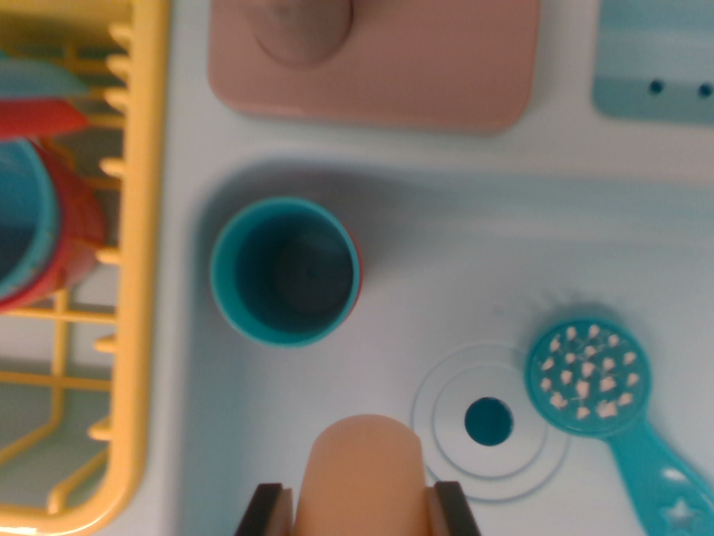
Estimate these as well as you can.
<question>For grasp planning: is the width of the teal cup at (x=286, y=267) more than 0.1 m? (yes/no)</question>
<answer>no</answer>
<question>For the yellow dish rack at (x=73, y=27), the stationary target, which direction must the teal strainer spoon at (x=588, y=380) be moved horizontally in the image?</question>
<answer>left</answer>
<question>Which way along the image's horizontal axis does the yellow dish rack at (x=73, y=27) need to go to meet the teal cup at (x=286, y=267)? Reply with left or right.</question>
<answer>right</answer>
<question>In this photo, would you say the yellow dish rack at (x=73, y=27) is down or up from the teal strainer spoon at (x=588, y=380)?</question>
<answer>up</answer>
